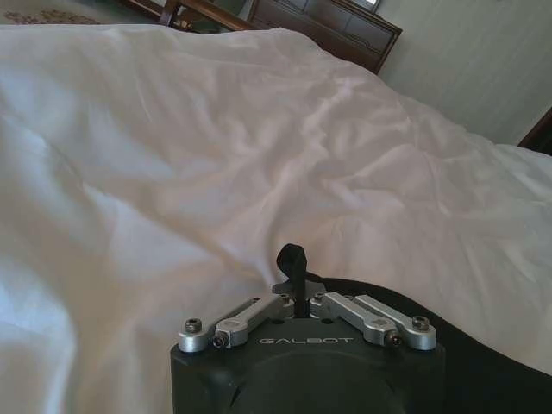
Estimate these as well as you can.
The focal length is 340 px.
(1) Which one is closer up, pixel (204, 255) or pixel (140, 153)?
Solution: pixel (204, 255)
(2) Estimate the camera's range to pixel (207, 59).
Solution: 46.1 cm
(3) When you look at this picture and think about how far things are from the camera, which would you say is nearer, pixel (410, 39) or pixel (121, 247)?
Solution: pixel (121, 247)
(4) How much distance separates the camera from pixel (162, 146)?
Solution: 26.5 cm
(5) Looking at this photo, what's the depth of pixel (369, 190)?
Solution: 37.2 cm
